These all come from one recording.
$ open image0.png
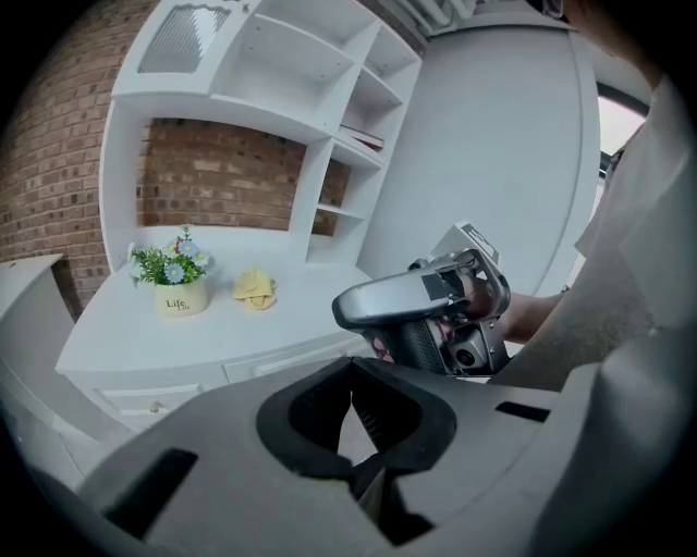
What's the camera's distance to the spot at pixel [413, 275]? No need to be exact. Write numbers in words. Eleven centimetres
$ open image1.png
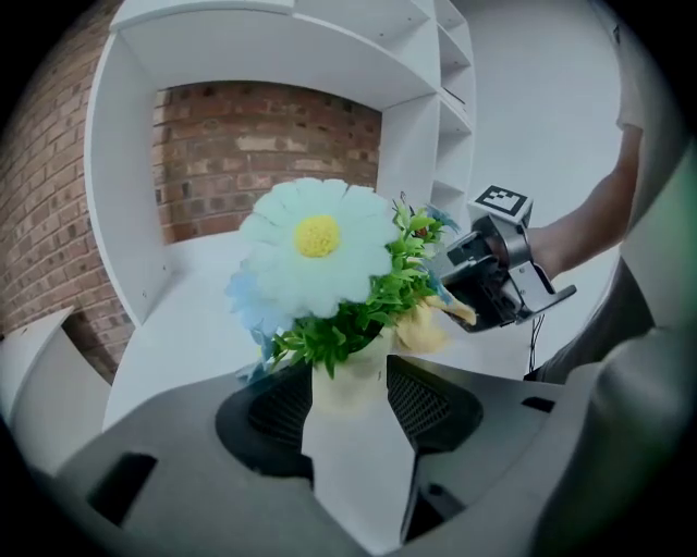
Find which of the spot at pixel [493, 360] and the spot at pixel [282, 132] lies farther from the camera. The spot at pixel [282, 132]
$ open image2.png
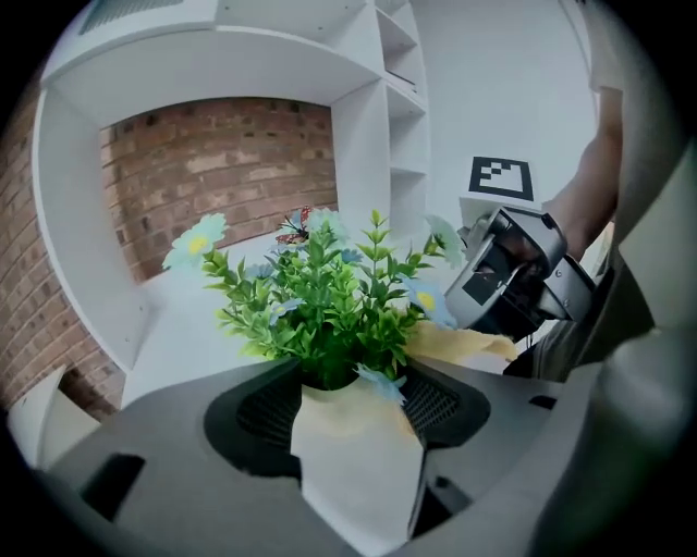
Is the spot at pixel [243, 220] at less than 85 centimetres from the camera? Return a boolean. True
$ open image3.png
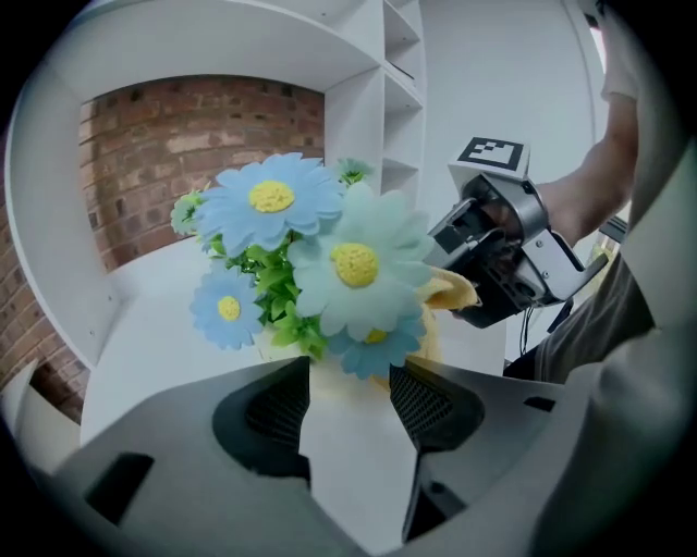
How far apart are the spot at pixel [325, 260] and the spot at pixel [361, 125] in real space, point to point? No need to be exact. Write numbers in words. Fifty-one centimetres
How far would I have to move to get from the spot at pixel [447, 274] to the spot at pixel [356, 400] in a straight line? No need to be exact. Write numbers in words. Thirteen centimetres
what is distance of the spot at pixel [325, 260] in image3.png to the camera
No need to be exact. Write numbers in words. Seven centimetres
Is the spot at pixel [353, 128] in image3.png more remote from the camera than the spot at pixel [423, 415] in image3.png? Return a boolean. True
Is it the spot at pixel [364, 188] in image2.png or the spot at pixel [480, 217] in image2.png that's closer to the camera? The spot at pixel [480, 217] in image2.png
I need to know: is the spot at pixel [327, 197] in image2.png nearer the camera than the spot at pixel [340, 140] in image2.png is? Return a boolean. False
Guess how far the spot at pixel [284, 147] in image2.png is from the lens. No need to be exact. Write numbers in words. Forty-six centimetres
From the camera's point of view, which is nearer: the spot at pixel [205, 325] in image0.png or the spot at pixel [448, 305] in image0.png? The spot at pixel [448, 305] in image0.png
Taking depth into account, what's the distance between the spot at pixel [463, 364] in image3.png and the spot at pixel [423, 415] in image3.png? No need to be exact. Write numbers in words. Fourteen centimetres
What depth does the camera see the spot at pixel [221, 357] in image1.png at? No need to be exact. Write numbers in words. Seventeen centimetres
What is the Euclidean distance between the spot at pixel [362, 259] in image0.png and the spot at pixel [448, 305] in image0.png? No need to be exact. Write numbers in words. One hundred two centimetres
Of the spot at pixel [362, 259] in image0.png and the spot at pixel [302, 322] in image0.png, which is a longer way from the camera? The spot at pixel [362, 259] in image0.png
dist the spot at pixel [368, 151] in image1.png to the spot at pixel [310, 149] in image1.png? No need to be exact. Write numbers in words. Twenty-five centimetres
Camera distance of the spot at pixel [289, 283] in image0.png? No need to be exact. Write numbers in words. Fifty-three centimetres
